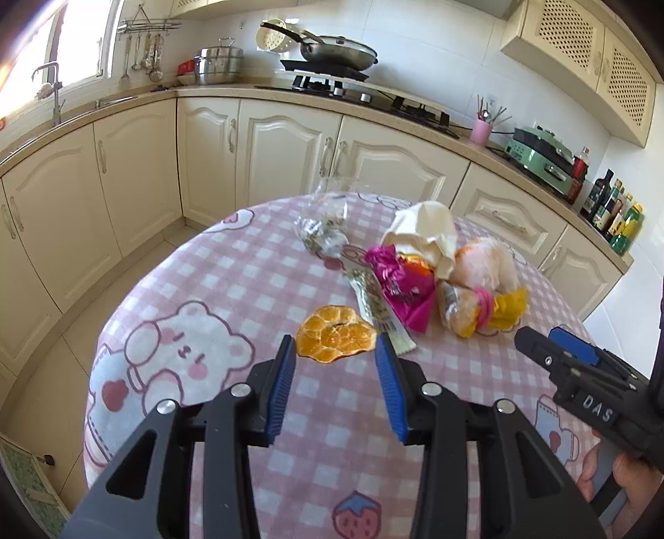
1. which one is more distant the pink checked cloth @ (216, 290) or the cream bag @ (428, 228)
cream bag
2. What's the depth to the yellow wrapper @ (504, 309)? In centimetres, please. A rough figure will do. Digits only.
18
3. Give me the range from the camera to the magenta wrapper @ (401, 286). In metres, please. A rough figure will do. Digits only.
0.18
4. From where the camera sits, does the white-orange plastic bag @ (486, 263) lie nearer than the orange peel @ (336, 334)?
Nope.
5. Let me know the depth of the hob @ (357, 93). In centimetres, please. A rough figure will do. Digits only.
75
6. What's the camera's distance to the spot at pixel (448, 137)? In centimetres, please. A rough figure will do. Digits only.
61
